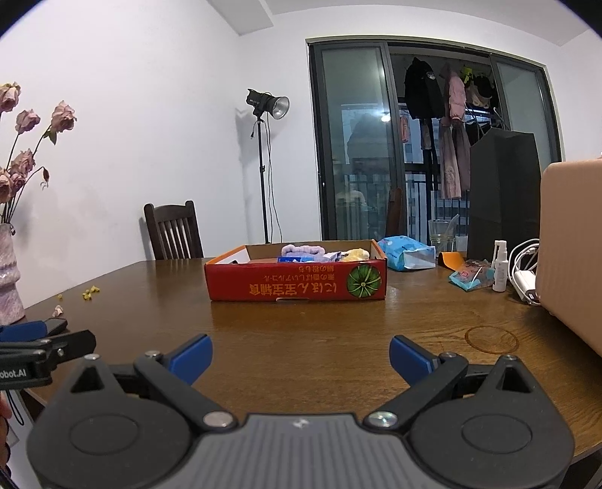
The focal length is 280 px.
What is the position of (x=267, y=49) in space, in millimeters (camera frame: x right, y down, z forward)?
(-292, -1877, 1792)

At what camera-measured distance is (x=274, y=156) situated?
2.005m

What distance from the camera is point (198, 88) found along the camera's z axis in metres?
1.356

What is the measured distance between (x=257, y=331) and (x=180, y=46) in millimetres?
1666

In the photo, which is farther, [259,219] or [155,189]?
[259,219]

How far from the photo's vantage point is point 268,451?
0.046 meters

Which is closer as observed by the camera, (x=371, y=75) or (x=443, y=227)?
(x=443, y=227)

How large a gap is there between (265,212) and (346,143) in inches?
34.08

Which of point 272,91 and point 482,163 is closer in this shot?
point 482,163

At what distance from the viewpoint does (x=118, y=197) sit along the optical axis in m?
0.893

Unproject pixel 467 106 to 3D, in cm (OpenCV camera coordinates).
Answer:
(186.0, -186.2, 232.6)

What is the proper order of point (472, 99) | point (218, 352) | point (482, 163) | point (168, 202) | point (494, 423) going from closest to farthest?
point (494, 423) < point (218, 352) < point (482, 163) < point (168, 202) < point (472, 99)

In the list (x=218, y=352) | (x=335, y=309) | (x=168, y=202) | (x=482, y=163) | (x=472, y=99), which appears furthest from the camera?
(x=472, y=99)

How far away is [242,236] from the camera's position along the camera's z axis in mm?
2155

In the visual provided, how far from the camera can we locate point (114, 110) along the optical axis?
778 millimetres

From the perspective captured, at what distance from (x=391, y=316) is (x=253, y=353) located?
0.674ft

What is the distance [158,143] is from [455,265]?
4.281 feet

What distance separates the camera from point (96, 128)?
0.715m

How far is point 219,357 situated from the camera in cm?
31.5

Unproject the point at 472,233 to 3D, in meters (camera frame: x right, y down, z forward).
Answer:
(0.455, -0.105, 0.645)

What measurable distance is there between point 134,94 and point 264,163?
1202 mm

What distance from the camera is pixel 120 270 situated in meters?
0.858

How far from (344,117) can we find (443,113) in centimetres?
106.2
